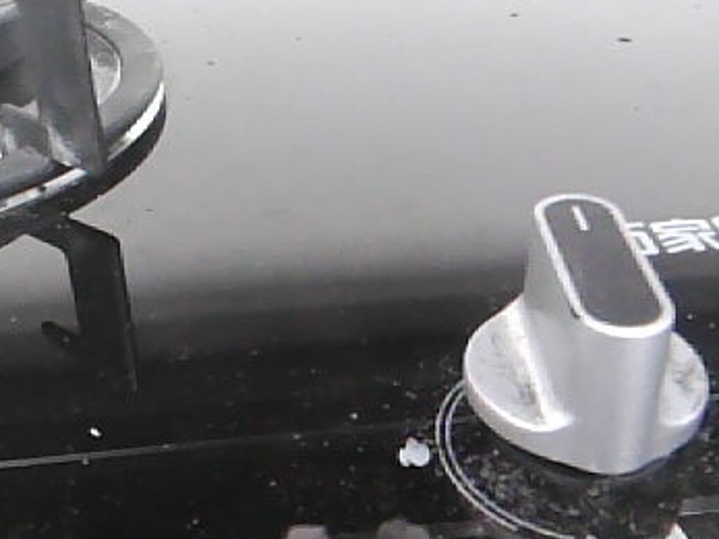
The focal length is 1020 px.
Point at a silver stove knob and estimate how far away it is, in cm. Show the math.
Pixel: (579, 372)
Edge pixels: (547, 456), (645, 259)
Apparent span = sqrt((645 - 547)^2 + (456 - 259)^2) = 220 px
True span: about 3.6 cm
Depth = focal length * true span / apparent span = 1020 * 3.6 / 220 = 16.7 cm
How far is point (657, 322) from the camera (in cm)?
15.7
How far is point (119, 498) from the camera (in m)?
0.191
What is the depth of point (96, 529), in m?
0.185
